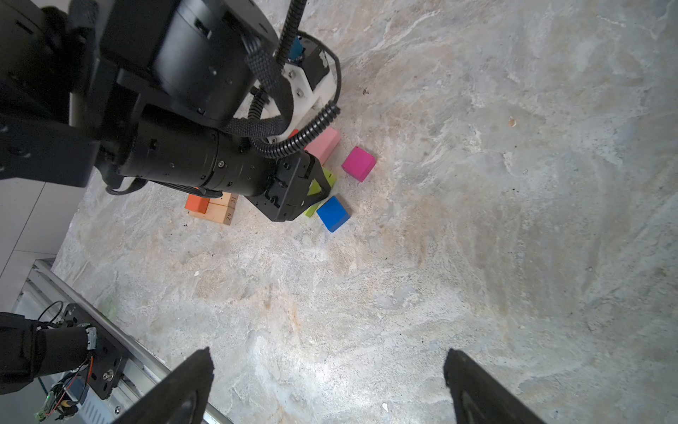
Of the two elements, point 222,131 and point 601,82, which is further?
point 601,82

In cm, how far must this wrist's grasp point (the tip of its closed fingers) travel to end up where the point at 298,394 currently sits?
22.0

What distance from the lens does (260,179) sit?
21.9 cm

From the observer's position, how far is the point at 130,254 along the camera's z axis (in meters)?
0.437

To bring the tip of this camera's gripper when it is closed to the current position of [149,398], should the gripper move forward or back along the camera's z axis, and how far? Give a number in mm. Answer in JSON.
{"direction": "back", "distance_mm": 26}

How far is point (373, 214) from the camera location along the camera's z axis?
0.286m

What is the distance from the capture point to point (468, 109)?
0.894 feet

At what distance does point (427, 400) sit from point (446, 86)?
12.72 inches

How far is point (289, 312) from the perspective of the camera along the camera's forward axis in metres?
0.298

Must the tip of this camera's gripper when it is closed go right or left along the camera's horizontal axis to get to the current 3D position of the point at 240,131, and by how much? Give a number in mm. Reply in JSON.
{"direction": "left", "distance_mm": 62}

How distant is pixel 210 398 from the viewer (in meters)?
0.312

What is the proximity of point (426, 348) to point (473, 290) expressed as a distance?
0.071m

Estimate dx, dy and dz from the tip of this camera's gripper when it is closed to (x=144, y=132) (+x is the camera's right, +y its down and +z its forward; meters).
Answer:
(-0.109, -0.105, 0.049)

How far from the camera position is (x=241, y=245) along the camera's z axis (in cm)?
34.9

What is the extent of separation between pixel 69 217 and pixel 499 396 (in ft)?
2.776

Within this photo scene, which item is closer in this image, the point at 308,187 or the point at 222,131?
the point at 222,131

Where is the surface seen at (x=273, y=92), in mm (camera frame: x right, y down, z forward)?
(-32, -76, 141)

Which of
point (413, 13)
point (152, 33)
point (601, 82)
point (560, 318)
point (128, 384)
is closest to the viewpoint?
point (152, 33)

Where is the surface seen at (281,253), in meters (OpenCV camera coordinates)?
(-0.061, 0.032, 0.321)

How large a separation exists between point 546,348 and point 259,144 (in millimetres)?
290

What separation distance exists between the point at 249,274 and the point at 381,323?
0.612 feet

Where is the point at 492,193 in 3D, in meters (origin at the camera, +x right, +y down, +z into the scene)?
(0.171, -0.034, 0.245)

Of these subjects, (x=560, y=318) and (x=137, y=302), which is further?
(x=137, y=302)

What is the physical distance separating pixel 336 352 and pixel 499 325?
0.532 feet

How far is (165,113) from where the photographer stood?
15.0cm

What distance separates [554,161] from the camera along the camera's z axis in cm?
23.2

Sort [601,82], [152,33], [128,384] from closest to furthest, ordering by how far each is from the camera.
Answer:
[152,33] → [601,82] → [128,384]
